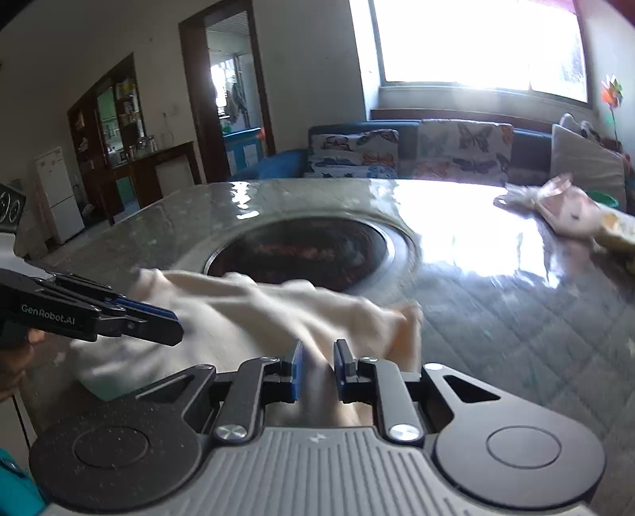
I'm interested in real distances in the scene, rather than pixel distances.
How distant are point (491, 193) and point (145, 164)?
2918mm

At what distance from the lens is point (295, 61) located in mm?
1804

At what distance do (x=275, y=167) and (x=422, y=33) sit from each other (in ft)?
6.486

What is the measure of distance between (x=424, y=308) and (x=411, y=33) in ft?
9.485

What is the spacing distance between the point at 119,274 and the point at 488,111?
2.686 m

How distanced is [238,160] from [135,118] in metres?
1.547

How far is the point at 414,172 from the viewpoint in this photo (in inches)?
66.77

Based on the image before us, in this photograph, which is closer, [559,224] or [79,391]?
[79,391]

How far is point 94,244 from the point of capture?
56.0 centimetres

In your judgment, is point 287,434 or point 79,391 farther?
point 79,391

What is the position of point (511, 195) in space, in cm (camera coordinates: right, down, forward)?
(35.9, -14.8, 44.4)

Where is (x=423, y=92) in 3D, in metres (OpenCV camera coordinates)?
(0.906, -1.568, 2.057)

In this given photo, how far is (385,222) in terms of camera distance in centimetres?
42.0

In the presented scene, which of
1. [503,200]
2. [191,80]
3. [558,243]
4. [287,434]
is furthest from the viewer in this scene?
[191,80]

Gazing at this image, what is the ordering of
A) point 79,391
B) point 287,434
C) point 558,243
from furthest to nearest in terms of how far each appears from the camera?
point 558,243 → point 79,391 → point 287,434

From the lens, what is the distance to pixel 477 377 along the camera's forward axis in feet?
0.573

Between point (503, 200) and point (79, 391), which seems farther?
point (503, 200)

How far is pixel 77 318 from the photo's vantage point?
11.7cm

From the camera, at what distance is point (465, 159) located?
1.516m

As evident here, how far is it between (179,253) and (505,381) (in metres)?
0.442

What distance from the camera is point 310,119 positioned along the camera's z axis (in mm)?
2032

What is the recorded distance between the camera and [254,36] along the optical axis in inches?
69.50

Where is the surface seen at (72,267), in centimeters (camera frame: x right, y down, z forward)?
(-51.4, -1.5, 45.9)
